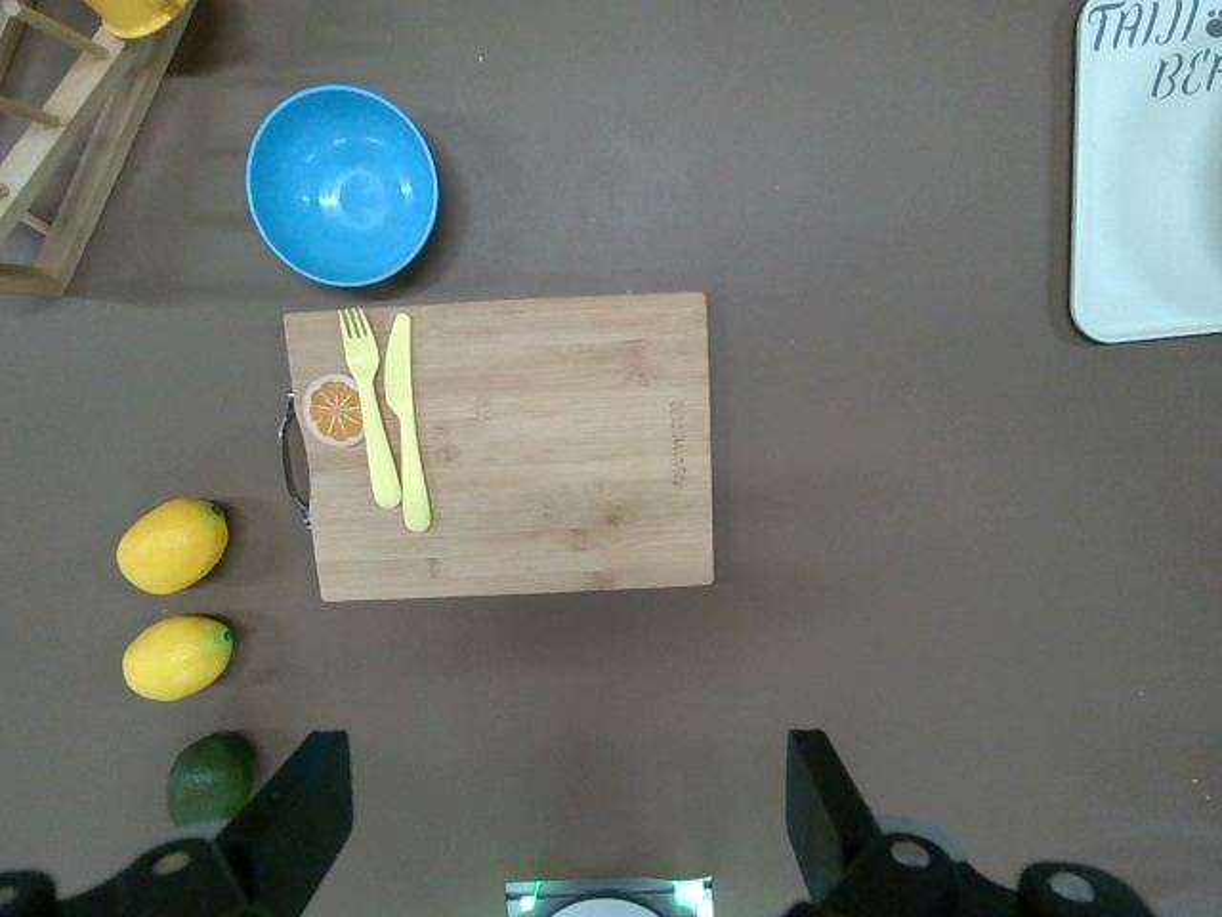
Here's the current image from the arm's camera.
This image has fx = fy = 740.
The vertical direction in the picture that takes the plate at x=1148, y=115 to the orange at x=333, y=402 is down.
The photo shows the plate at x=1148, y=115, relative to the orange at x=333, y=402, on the right.
